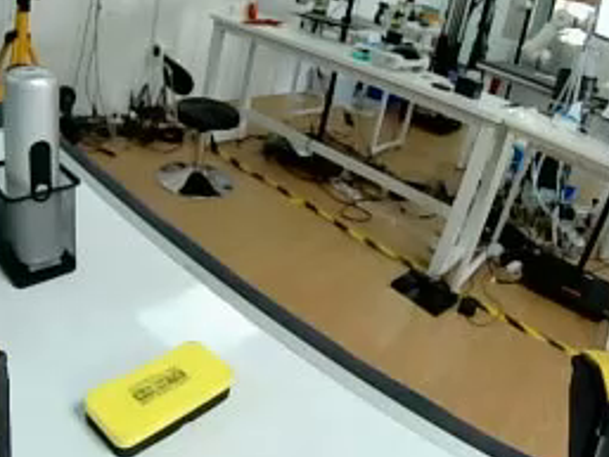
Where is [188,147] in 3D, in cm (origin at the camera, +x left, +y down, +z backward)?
(65.0, -44.2, -271.5)

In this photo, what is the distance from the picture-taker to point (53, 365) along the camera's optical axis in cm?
35.2

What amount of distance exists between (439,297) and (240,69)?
7.264 ft

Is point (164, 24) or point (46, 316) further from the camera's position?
point (164, 24)

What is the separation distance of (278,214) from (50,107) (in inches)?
75.30

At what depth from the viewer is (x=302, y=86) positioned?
4.046 meters

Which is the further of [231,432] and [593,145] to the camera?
[593,145]

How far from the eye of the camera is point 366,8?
3.864m

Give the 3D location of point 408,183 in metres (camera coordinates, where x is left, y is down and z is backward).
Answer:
(-0.611, -0.255, -2.881)

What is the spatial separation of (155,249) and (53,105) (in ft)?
0.671

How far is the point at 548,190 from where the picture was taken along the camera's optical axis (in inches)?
106.51

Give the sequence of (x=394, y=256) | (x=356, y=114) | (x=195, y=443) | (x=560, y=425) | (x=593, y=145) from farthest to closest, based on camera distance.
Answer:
(x=356, y=114) > (x=394, y=256) > (x=593, y=145) > (x=560, y=425) > (x=195, y=443)

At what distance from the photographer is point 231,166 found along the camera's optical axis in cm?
261.9

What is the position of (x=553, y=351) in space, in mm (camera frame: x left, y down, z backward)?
(-951, 508, -1729)

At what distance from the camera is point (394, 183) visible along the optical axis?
241.5 cm

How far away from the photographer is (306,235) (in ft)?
7.113

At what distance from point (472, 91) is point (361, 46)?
564mm

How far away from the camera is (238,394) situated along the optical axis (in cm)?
38.1

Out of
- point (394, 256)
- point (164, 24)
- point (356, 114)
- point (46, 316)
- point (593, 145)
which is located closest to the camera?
point (46, 316)

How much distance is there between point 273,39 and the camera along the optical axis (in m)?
2.143

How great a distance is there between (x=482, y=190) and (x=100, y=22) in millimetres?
2140

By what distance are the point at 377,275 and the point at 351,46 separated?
1.104 m

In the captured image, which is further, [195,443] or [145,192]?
[145,192]
